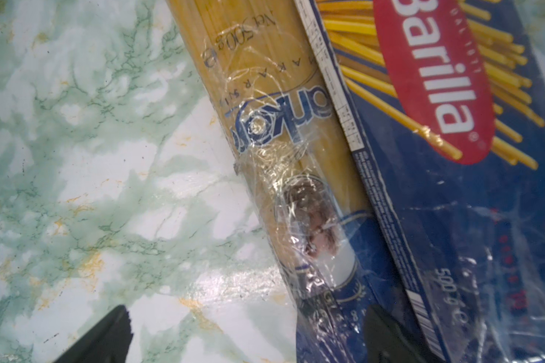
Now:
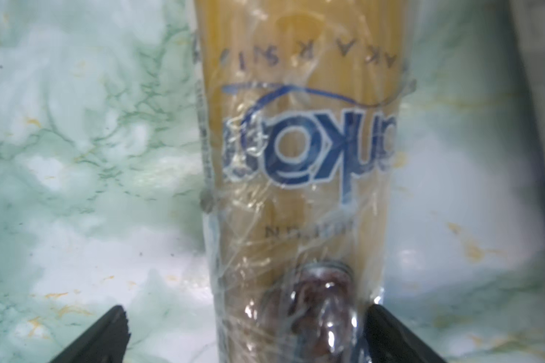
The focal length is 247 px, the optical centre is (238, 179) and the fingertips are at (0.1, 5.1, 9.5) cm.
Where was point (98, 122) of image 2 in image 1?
[101, 78]
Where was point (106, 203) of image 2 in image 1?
[105, 129]
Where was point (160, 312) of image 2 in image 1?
[136, 200]
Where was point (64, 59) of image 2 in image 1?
[83, 43]
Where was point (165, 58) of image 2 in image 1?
[136, 35]
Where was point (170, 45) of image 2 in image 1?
[139, 28]
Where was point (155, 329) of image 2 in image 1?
[133, 213]
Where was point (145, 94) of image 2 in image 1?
[126, 58]
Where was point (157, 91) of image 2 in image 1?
[133, 55]
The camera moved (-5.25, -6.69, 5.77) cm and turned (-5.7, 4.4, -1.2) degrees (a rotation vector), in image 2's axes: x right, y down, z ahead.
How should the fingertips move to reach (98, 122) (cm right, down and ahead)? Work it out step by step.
Match in image 1: (101, 78)
Lens distortion: small, but non-square pixels can throw off triangulation
Estimated depth ≈ 11.1 cm
Right of the camera ≈ -6.4 cm
Down from the camera ≈ -2.4 cm
Offset = (right, down, depth) - fingertips = (-6.4, -2.4, 11.1) - (0.1, 5.1, 9.5) = (-6.5, -7.5, 1.6) cm
Is that point where the fingertips would close? no
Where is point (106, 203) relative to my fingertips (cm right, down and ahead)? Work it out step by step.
Match in image 1: (105, 129)
Lens distortion: small
Corrected for the turn = (105, 129) rotated by (5.7, -4.4, 1.2) degrees = (77, 97)
Parallax in y = 97 - 203 = -106 px
Pixels from centre = 97 - 179 = -82 px
Depth = (focal length × move down - pixels from centre × move ahead) / parallax = (247 × (-6.69) - (-82) × 5.77) / (-106) = (-1652.43 - (-473.14)) / (-106) = -1179.29 / (-106) = 11.1 cm
Right of the camera = (x - centre x) × depth / focal length = (106 - 238) × 11.1 / 247 = -5.9 cm
Down from the camera = (y - centre y) × depth / focal length = (203 - 179) × 11.1 / 247 = 1.1 cm
Offset = (right, down, depth) - fingertips = (-5.9, 1.1, 11.1) - (0.1, 5.1, 9.5) = (-6.0, -4.0, 1.6) cm
Is that point where the fingertips would close? no
